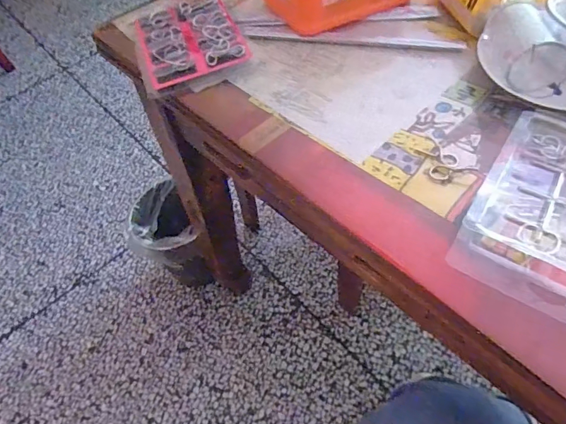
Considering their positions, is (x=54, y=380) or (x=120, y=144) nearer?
(x=54, y=380)

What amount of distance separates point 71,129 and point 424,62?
1447 mm

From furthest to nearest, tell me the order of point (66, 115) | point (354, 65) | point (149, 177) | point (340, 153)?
point (66, 115) → point (149, 177) → point (354, 65) → point (340, 153)

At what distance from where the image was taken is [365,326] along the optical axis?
1045mm

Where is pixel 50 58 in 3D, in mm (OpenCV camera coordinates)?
(-1026, -678, 1895)

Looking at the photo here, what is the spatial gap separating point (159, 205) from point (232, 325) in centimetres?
34.6

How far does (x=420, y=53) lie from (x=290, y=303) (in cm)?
76.3

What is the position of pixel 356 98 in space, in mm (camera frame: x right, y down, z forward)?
(75, -117, 439)

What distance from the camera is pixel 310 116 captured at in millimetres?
428

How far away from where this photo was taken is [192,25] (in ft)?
1.65

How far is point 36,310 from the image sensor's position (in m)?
1.12

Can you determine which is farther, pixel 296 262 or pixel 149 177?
pixel 149 177

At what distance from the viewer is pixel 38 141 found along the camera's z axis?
1.55m

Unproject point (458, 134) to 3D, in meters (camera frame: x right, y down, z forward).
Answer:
(0.161, -0.071, 0.393)

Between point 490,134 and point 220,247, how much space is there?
86.1 cm

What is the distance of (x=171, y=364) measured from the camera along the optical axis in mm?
1039

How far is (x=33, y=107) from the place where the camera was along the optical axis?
5.458 feet

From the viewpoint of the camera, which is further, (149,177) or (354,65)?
(149,177)

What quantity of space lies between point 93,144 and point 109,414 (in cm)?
90.1

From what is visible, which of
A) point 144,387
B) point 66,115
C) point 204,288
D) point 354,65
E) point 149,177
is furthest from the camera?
point 66,115

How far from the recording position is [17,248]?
124.7cm

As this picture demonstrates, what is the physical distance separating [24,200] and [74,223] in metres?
0.22

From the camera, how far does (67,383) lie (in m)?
1.02
